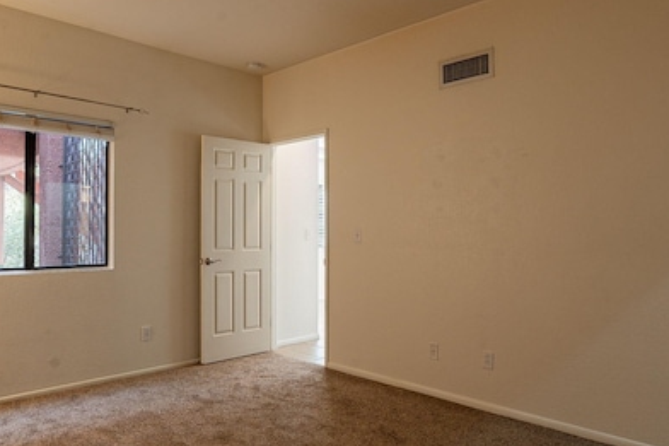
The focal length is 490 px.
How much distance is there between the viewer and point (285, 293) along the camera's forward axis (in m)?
5.27

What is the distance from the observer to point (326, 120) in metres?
4.50

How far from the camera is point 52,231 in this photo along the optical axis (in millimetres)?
3697

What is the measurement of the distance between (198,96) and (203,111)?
0.15 metres

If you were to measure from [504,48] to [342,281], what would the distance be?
2.20 m

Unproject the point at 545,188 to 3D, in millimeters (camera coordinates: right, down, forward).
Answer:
(1325, -217, 3268)

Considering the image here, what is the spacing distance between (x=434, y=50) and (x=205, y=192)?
89.5 inches

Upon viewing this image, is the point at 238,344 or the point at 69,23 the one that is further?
the point at 238,344

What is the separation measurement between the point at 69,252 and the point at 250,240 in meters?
1.64

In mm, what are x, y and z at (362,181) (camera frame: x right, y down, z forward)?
(222, -349, 4235)

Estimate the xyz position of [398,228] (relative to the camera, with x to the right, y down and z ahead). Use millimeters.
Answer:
(493, 42, 3989)

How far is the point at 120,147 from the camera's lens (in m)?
3.94

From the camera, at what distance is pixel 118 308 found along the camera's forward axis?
3911mm

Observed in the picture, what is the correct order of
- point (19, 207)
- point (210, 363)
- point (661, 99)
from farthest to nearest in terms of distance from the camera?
1. point (210, 363)
2. point (19, 207)
3. point (661, 99)

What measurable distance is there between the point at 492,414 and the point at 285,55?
337 cm

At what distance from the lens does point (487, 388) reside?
11.4 ft

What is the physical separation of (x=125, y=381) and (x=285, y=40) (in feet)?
10.2

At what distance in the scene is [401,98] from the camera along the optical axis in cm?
398

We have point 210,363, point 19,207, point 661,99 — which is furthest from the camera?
point 210,363

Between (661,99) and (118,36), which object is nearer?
(661,99)

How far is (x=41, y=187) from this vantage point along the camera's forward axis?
3651mm

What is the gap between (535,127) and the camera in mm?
3316

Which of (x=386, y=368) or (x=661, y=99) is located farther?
(x=386, y=368)
